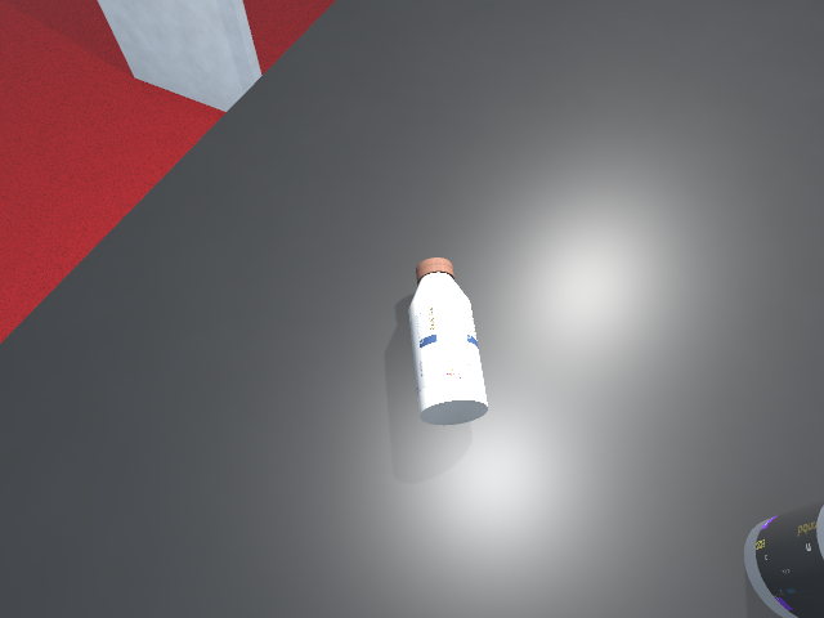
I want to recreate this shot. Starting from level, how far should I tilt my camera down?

59 deg

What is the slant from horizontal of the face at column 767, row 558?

90 deg

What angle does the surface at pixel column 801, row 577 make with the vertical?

0 deg

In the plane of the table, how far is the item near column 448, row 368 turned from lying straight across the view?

85 deg

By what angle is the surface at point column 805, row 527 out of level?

90 deg

